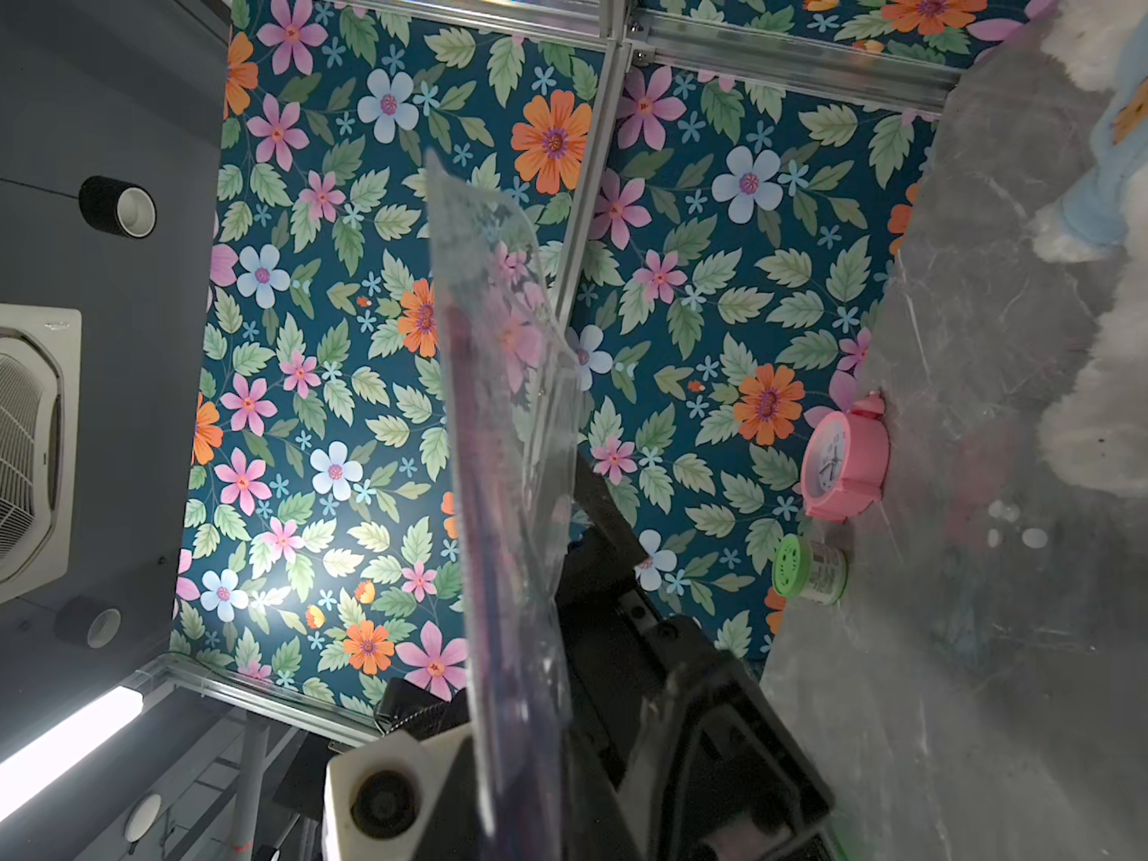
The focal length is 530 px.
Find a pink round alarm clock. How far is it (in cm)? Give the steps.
Location: (842, 473)
Edges: (806, 448), (887, 464)
Apparent span = √((887 − 806)² + (464 − 448)²) = 83 px
Physical span ≈ 8.9 cm
Distance = focal length × physical span ÷ apparent span = 530 × 8.9 ÷ 83 = 56.8 cm
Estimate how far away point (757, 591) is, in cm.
77.9
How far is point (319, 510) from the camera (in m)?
0.899
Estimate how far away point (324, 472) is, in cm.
88.2
